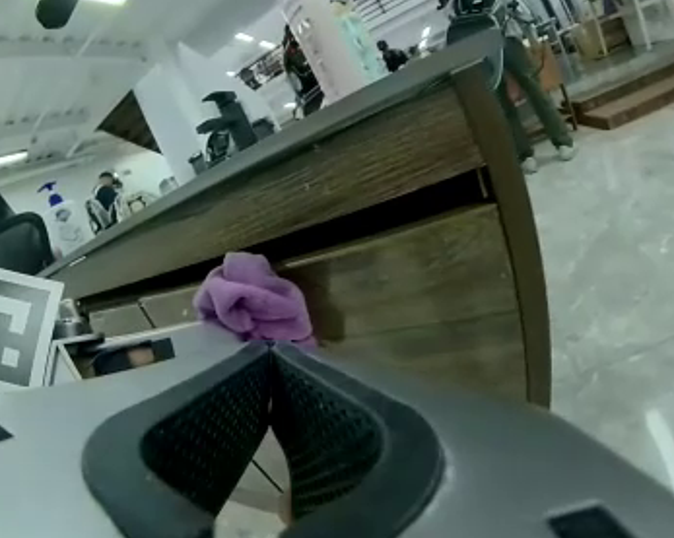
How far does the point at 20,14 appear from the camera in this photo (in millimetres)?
903

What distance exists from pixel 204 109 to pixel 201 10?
1.115m

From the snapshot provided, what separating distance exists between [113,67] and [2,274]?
417.5 centimetres

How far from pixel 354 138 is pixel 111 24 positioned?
11.531 ft

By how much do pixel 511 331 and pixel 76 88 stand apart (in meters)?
4.541

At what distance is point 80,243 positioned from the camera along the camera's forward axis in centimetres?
47.5

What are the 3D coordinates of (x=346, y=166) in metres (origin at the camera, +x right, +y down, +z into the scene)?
(0.007, -0.062, 0.173)

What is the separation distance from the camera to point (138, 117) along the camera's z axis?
3.217 m

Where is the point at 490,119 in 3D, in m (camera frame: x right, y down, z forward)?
(0.086, -0.075, 0.142)

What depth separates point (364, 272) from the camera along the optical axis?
0.693ft

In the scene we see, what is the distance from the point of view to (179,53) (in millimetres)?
2464

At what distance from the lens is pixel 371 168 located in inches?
6.70

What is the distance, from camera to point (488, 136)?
147 millimetres

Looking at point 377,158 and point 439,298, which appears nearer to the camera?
point 377,158

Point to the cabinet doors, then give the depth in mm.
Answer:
(426,265), 197 mm

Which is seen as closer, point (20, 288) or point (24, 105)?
point (20, 288)

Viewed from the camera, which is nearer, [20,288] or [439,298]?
[20,288]

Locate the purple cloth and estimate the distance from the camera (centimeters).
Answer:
(253, 298), 19.3 centimeters

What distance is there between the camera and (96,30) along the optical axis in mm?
1535
